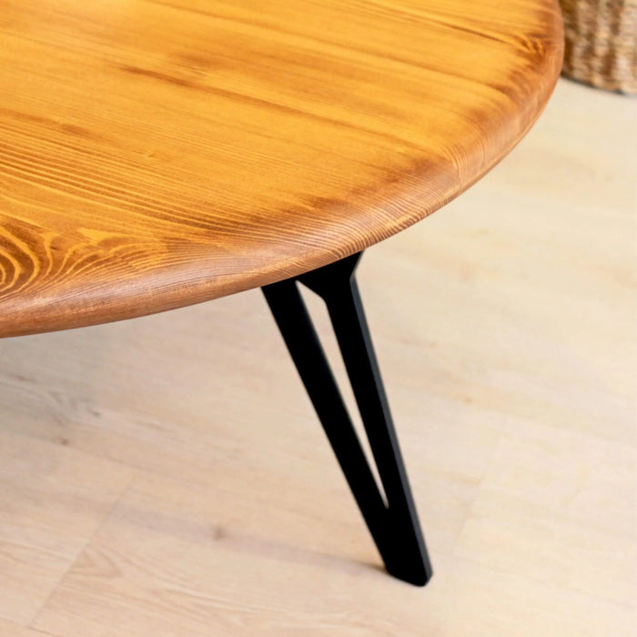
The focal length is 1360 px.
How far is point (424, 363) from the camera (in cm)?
186.3
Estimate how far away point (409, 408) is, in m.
1.79
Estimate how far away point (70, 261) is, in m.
1.05
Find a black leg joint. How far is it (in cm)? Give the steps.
Position in the image: (369, 403)
Edges: (307, 275), (416, 583)
Apparent size = √((416 - 307)² + (583 - 275)²) = 327 px
Real size ≈ 34.0 cm
Distance = focal length × real size / apparent size = 1360 × 34.0 / 327 = 141.4 cm
